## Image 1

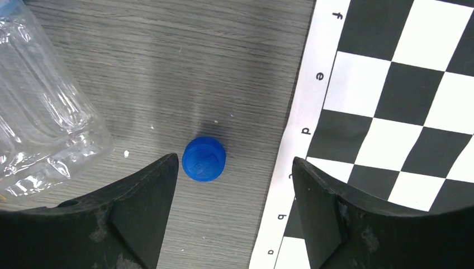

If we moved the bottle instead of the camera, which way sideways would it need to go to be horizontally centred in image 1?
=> right
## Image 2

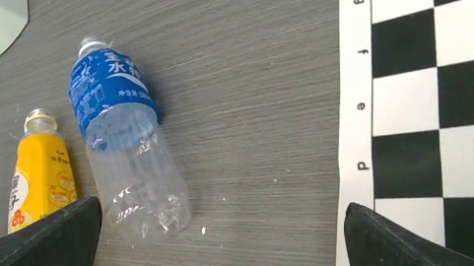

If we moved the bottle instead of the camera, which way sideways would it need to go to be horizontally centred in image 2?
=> right
